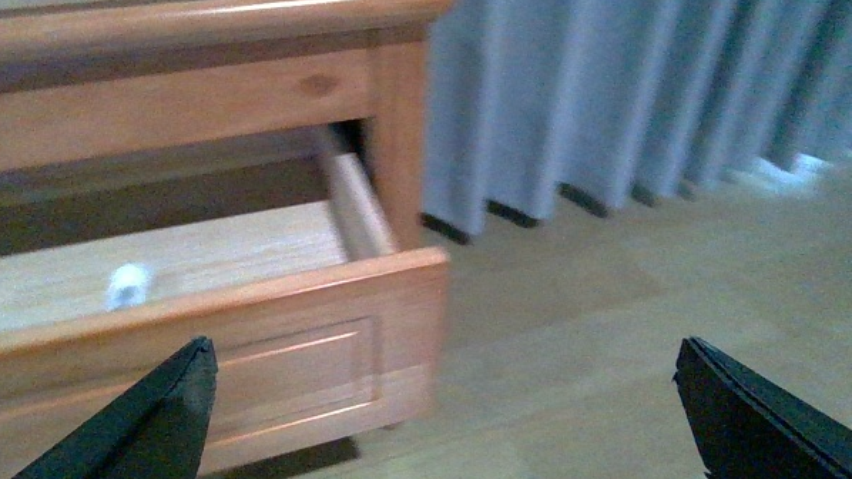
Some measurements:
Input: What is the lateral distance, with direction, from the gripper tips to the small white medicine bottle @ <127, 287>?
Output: left: 20.9 centimeters
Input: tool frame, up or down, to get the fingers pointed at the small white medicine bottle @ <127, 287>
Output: down
